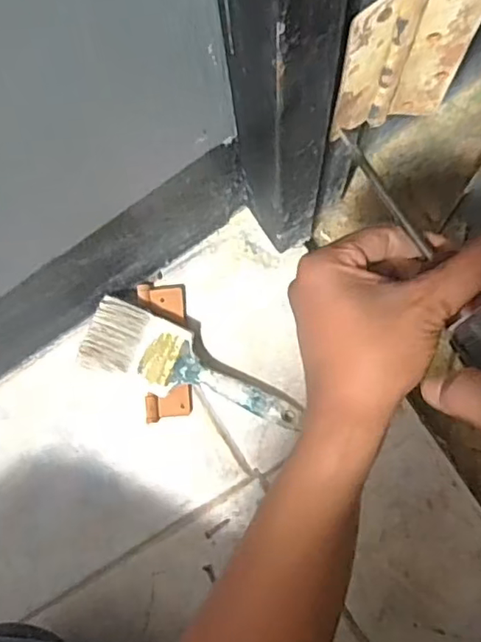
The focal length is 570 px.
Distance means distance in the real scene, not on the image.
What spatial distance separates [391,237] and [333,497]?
6.16 inches

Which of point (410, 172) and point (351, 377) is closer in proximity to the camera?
point (351, 377)

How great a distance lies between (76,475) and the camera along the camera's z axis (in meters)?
0.50

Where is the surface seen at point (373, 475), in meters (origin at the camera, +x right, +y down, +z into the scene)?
(0.113, 0.132, 0.487)

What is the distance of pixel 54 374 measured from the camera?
51.1 centimetres

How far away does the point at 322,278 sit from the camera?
1.088 feet

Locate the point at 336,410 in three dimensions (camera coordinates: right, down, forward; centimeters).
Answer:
(5.1, 4.9, 31.1)

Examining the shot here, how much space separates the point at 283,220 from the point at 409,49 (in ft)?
0.47

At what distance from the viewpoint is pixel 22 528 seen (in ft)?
1.64

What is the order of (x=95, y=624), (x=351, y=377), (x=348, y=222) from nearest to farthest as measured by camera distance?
(x=351, y=377) → (x=95, y=624) → (x=348, y=222)

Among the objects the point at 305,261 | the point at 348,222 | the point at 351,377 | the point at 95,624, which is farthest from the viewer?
the point at 348,222

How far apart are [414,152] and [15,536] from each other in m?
0.51

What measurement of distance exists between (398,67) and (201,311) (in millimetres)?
255

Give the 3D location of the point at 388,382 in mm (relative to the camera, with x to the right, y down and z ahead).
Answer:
(78, 33, 309)

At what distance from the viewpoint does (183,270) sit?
52.5cm

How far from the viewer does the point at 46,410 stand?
1.668ft

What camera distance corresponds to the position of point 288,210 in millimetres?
423

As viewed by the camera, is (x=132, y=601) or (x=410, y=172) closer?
(x=132, y=601)

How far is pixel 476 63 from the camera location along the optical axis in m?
0.53

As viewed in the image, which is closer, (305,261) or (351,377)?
(351,377)

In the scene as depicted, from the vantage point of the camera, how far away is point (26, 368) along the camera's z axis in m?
0.52

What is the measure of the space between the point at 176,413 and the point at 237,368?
6.8cm

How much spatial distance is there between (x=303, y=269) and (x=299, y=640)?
0.668 ft
